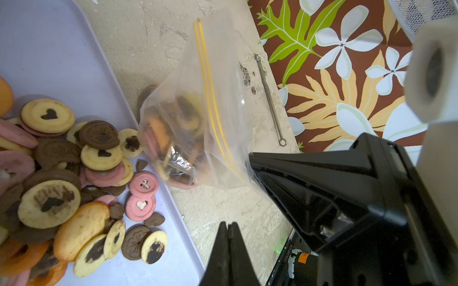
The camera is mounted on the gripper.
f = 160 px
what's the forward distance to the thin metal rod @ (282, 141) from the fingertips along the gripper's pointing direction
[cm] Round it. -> 33 cm
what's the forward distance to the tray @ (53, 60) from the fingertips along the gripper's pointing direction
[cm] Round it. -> 11 cm
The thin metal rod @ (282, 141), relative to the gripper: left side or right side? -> right
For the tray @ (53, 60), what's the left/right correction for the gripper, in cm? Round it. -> left: 17 cm
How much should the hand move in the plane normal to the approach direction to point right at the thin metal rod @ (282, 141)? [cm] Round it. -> right: 15 cm; down: 11 cm
